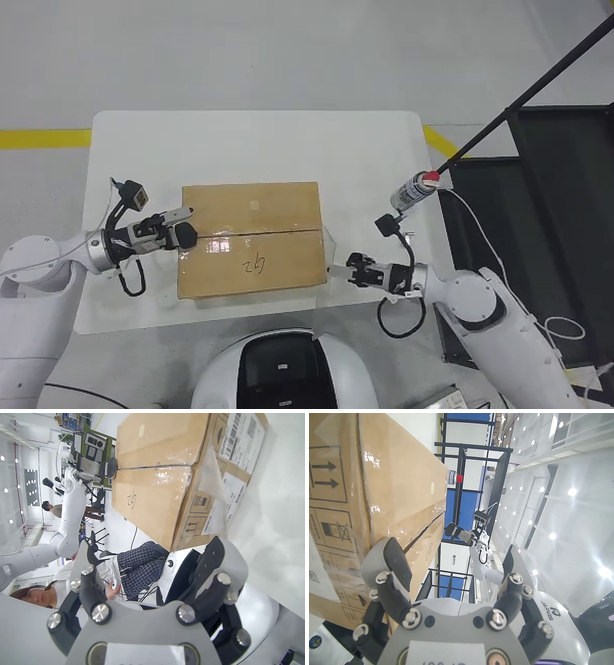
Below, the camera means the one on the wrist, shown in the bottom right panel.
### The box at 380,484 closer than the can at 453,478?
Yes

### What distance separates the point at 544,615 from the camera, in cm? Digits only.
34

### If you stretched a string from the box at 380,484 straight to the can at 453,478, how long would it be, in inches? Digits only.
22

